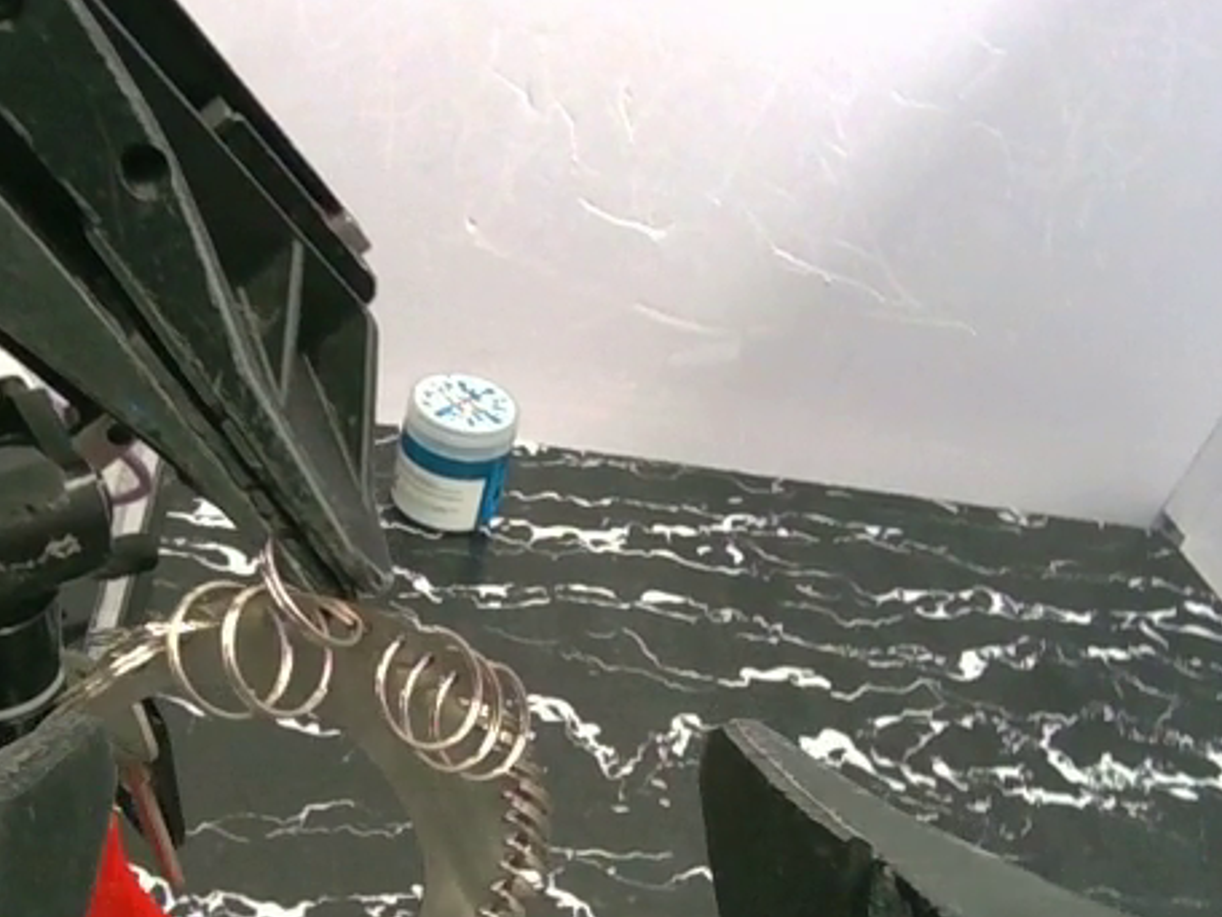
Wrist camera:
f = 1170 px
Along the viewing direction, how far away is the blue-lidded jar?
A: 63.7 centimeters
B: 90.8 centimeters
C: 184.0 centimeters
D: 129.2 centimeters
A
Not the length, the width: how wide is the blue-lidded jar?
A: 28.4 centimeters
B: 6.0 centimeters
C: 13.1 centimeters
B
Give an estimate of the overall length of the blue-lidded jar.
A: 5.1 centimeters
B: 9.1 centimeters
B
